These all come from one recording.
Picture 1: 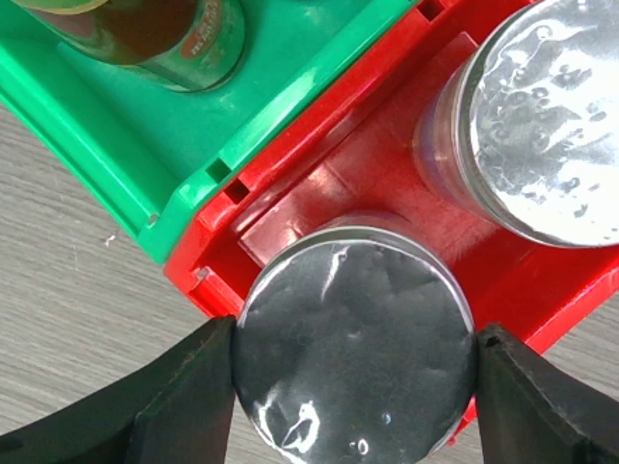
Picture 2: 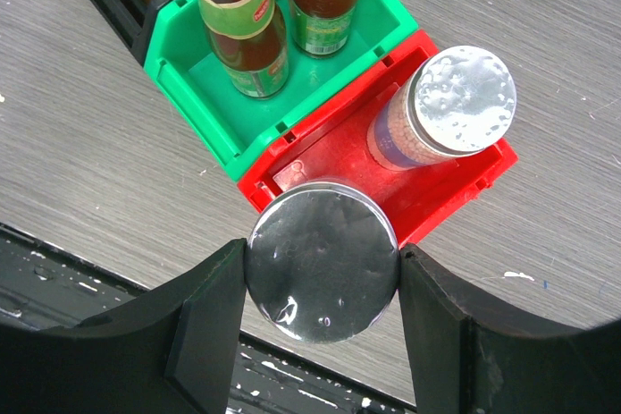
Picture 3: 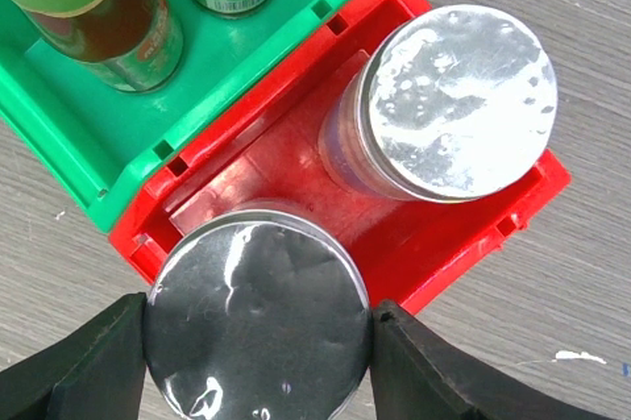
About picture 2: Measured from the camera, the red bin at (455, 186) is 30 centimeters away.
